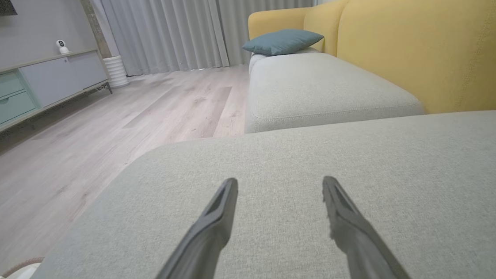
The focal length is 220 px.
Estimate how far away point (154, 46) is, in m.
3.246
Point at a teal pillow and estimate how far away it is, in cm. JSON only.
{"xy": [283, 42], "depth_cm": 153.9}
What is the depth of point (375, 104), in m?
0.639
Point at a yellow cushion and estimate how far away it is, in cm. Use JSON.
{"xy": [466, 50], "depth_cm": 54.1}
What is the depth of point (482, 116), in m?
0.441
